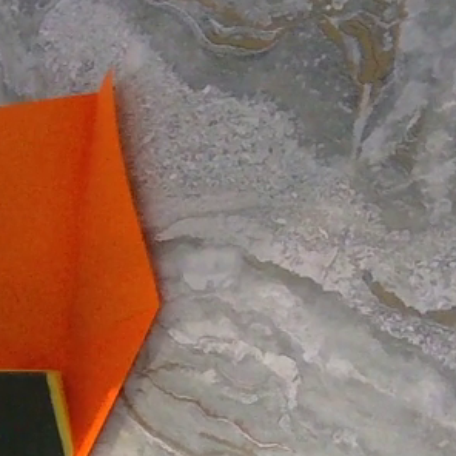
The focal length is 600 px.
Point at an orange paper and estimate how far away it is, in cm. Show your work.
Position in the image: (23, 184)
Edge pixels: (8, 106), (87, 455)
Apparent size = √((87 - 8)² + (455 - 106)²) = 358 px
Actual size ≈ 14.8 cm
Depth = focal length × actual size / apparent size = 600 × 14.8 / 358 = 24.8 cm
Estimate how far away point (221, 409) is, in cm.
20.8
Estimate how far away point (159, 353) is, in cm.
22.6
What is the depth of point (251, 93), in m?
0.205
